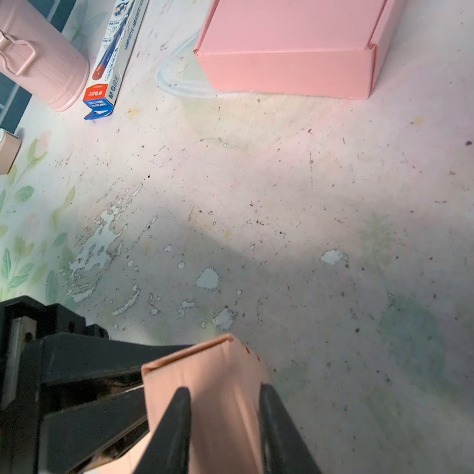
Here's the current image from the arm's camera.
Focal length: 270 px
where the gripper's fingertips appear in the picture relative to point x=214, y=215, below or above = below
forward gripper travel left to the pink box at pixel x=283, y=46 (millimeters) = 179
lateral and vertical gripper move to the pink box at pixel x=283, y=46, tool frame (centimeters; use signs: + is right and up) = [5.0, 12.3]
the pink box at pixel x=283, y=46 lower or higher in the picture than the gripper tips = higher
